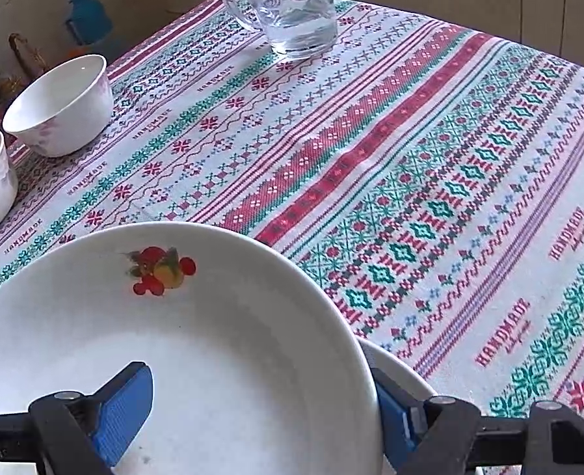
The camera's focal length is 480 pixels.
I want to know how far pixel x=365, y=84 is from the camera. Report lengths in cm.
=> 35.5 centimeters, roughly.
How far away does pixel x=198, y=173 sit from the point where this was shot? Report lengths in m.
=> The camera is 0.337 meters from pixel x=198, y=173.
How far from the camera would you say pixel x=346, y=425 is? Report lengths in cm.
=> 12.5 centimeters or so.
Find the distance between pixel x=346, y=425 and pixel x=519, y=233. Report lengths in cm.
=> Estimated: 16.6 centimeters.
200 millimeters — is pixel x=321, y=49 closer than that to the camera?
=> no
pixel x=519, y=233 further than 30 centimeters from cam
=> no
